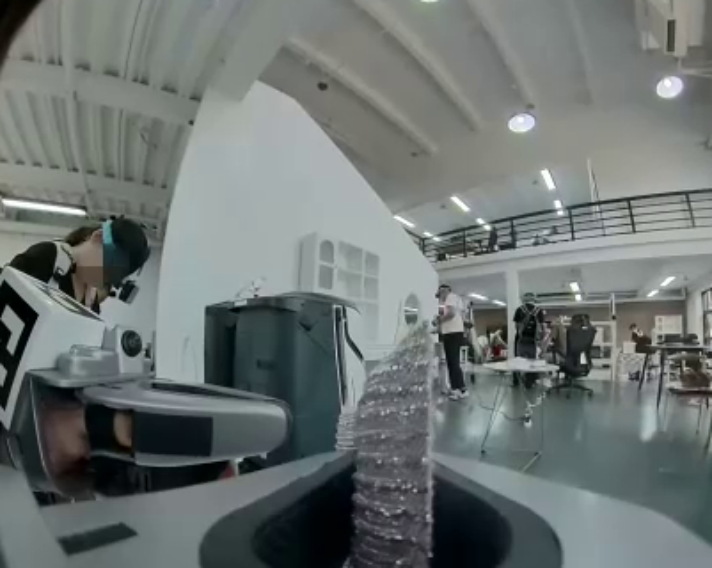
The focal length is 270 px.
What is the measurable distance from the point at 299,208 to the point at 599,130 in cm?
616.2

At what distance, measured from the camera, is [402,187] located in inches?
275.56

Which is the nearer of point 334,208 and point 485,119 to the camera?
point 334,208

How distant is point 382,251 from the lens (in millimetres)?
3658

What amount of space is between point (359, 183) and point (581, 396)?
166.08 inches

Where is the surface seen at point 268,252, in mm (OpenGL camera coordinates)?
(-825, 301, -2530)

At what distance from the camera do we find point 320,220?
119.45 inches

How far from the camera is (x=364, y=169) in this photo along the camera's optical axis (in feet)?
22.99

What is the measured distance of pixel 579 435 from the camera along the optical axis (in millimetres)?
1525

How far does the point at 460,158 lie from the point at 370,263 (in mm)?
4620

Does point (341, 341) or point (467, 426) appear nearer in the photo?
point (341, 341)

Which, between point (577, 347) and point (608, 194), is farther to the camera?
point (608, 194)

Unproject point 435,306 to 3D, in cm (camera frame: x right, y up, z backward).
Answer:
(135.4, -36.5, -438.6)

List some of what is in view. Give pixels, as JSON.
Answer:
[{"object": "scrubber", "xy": [393, 501]}]

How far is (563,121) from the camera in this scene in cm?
440.1

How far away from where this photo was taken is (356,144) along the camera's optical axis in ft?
20.84

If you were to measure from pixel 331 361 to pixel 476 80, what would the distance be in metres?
6.00

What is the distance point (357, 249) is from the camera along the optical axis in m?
3.04
